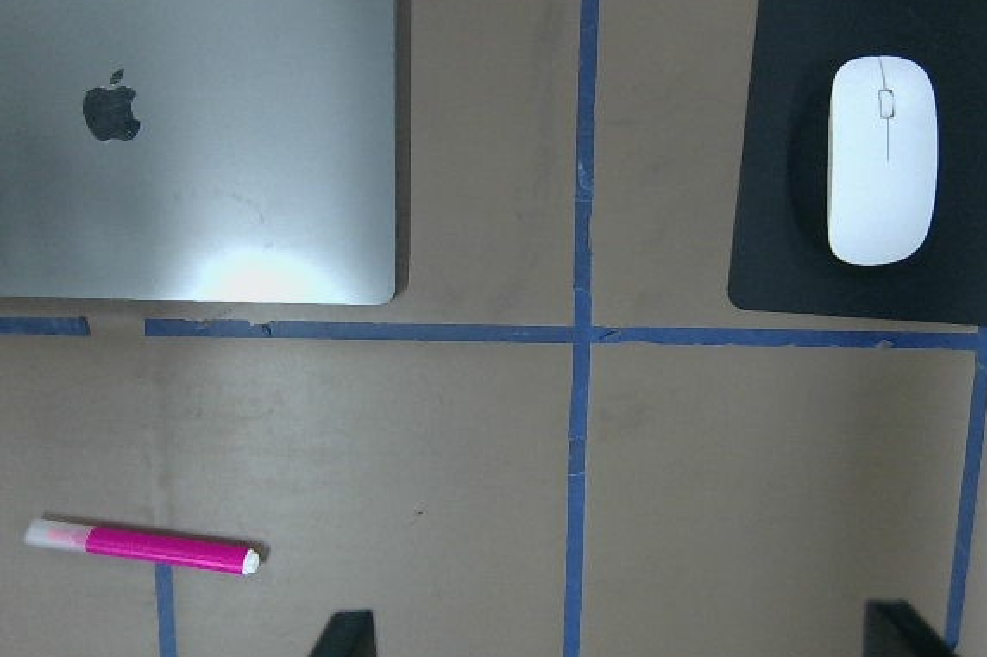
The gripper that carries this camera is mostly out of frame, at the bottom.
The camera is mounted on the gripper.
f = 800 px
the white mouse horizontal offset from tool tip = right 16 cm
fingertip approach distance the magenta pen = 30 cm
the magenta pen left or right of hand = left
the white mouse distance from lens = 42 cm
